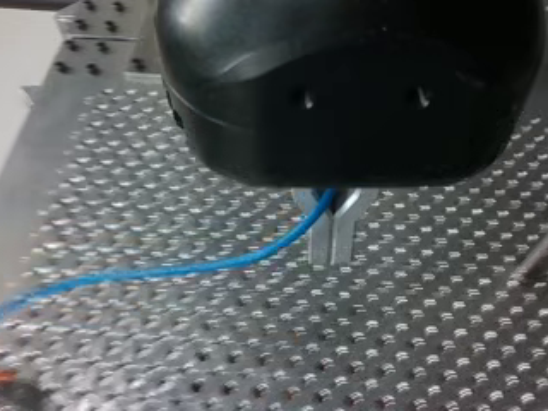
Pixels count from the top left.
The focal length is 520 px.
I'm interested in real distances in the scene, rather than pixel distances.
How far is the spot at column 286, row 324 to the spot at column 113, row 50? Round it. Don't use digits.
thirty-two centimetres
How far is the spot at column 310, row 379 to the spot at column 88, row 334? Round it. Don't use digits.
fifteen centimetres
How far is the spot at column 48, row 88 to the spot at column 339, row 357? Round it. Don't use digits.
thirty-five centimetres
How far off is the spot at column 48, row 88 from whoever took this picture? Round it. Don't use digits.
forty-eight centimetres
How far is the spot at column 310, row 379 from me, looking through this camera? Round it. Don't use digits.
thirty-three centimetres
